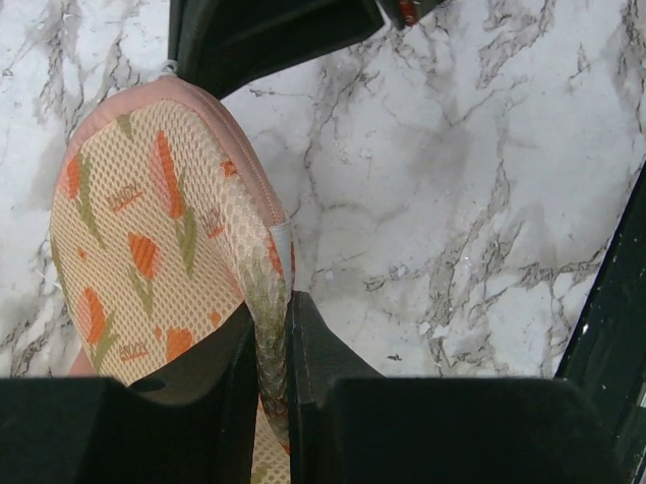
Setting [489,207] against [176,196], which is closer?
[176,196]

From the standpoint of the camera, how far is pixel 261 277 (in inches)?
4.65

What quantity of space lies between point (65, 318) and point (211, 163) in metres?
0.21

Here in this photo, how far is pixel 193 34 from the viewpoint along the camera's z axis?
13.4 centimetres

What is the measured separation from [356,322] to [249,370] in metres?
0.18

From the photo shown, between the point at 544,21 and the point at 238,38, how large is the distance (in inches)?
9.89

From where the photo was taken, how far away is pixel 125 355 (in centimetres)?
19.3

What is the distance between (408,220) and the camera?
28.6cm

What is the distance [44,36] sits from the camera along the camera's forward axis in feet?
0.98

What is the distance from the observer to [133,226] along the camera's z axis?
171 millimetres

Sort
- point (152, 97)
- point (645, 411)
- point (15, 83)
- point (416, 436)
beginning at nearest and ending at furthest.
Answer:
point (416, 436)
point (152, 97)
point (645, 411)
point (15, 83)

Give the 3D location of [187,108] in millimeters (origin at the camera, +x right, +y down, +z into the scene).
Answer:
(-44, -43, 141)

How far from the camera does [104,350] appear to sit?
7.89 inches

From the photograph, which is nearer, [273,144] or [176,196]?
[176,196]

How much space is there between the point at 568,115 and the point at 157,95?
26.3cm

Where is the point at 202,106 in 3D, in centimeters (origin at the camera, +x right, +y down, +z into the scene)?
(-3.9, -4.4, 14.0)

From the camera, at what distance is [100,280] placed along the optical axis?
190 millimetres

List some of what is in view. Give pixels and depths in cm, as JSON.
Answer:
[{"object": "laundry bag", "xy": [148, 232], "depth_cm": 16.8}]
